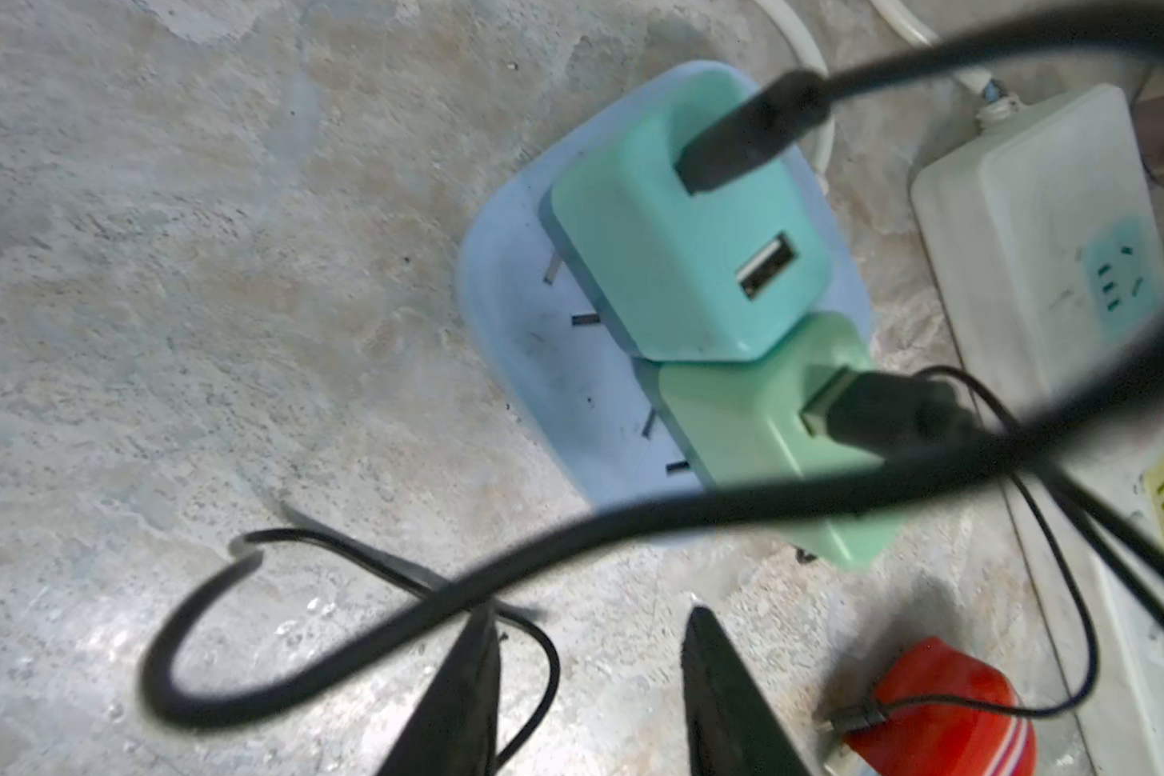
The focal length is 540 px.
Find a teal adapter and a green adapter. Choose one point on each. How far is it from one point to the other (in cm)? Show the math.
Teal adapter: pixel (705, 274), depth ≈ 8.3 cm
Green adapter: pixel (731, 406), depth ≈ 9.2 cm
Difference across the image ≈ 2.1 cm
Depth difference = 9.2 - 8.3 = 0.9 cm
Distance = sqrt(difference across the image^2 + depth difference^2) = sqrt(2.1^2 + 0.9^2) = 2.3 cm
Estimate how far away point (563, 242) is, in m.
0.119
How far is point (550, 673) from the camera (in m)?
0.152
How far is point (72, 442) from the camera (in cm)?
11.7
